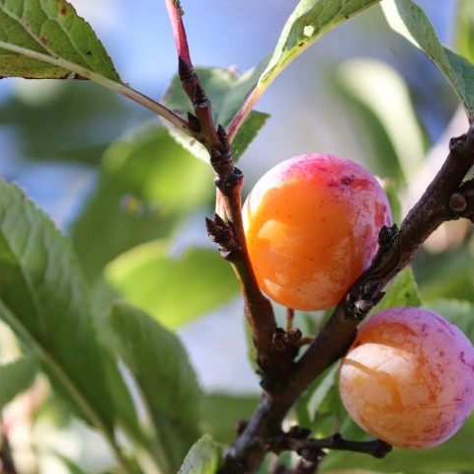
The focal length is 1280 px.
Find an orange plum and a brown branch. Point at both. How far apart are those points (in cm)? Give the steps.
Orange plum: pixel (312, 229), depth ≈ 24.0 cm
Brown branch: pixel (231, 228), depth ≈ 23.7 cm
Difference across the image ≈ 1.5 cm
Depth difference = 24.0 - 23.7 = 0.3 cm
Straight-line distance = √(difference across the image² + depth difference²) = √(1.5² + 0.3²) = 1.5 cm
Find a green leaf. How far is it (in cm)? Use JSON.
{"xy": [160, 378], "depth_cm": 30.3}
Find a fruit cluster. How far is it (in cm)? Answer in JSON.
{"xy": [320, 271], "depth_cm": 24.1}
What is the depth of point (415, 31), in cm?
24.3
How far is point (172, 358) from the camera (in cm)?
29.9
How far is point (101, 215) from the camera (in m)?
0.393
